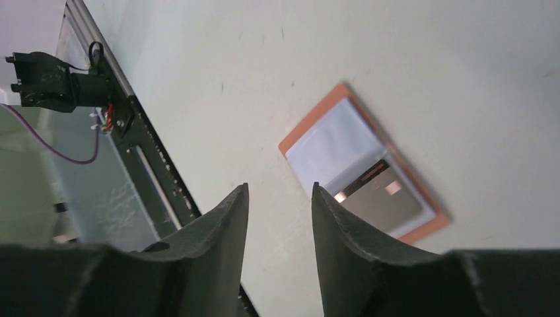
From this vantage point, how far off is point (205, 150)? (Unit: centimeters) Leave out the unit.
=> 41.9
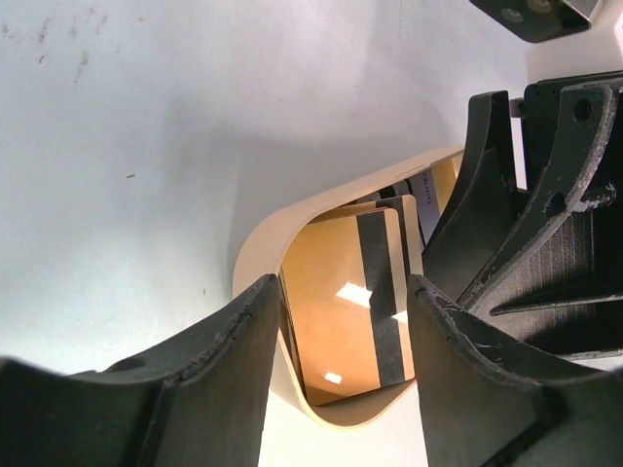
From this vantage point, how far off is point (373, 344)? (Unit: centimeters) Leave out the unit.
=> 19.7
